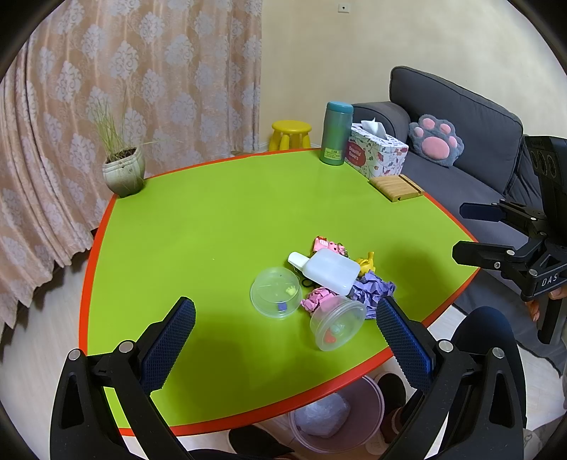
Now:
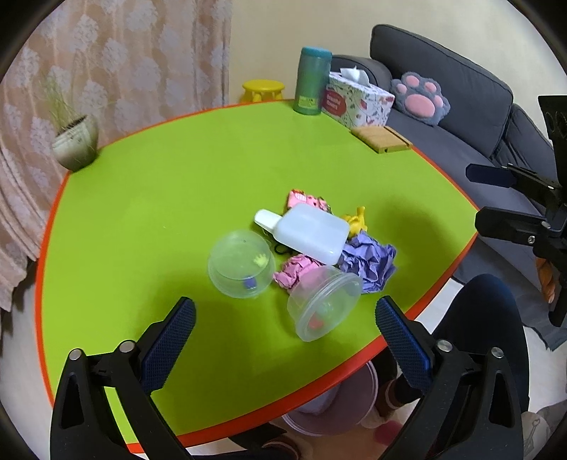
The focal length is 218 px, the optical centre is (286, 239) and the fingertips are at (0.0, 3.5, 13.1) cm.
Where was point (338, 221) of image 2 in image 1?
[352, 263]
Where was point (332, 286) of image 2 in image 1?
[343, 309]
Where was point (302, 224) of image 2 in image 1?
[324, 264]
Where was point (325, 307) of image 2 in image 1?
[338, 327]
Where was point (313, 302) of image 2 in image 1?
[328, 320]
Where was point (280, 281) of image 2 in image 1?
[305, 306]
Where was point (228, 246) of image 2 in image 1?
[268, 278]
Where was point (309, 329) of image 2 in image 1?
[325, 341]
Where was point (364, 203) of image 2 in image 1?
[374, 248]
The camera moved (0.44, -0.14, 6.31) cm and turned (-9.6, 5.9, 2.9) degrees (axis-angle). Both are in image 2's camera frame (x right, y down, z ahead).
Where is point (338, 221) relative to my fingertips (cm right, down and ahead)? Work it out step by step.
Match in image 1: (352, 263)
Lens distortion: too large to triangulate
Depth by eye ≈ 19.2 cm
Right of the camera = (x - centre x) × depth / focal length = (338 - 286) × 19.2 / 218 = 4.6 cm
Down from the camera = (y - centre y) × depth / focal length = (221 - 239) × 19.2 / 218 = -1.6 cm
Offset = (right, down, depth) - fingertips = (4.6, -1.6, 19.2) - (0.0, 3.5, 13.1) = (4.6, -5.1, 6.1) cm
If I closed now, would that point be between the fingertips? no
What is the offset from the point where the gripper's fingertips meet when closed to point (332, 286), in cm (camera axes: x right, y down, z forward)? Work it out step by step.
Match in image 1: (343, 309)
Lens distortion: too large to triangulate
Depth by eye ≈ 13.0 cm
Right of the camera ≈ 2.9 cm
Down from the camera ≈ 2.9 cm
Offset = (right, down, depth) - fingertips = (2.9, 2.9, 13.0) - (0.0, 3.5, 13.1) = (2.9, -0.6, -0.1) cm
If I closed now, would that point be between the fingertips? maybe
